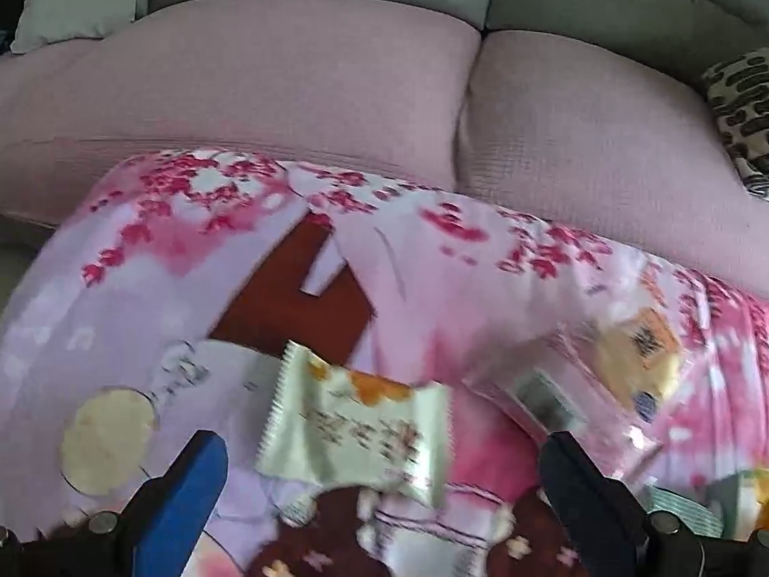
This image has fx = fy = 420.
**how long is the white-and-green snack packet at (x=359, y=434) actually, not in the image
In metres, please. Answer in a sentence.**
It's about 0.089 m long.

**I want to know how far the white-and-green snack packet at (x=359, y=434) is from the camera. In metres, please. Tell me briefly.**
Roughly 0.188 m from the viewpoint.

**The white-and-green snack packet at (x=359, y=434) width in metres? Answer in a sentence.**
I'd estimate 0.054 m.

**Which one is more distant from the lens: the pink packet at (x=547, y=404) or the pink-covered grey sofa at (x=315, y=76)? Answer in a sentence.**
I'd go with the pink-covered grey sofa.

